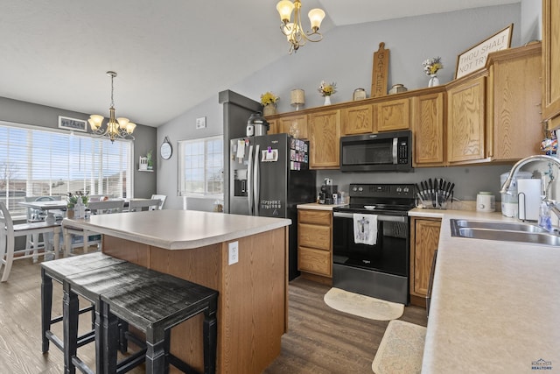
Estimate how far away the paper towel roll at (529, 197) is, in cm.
200.8
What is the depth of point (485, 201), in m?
2.704
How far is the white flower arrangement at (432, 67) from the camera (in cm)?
299.6
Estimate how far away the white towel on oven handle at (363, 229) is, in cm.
282.0
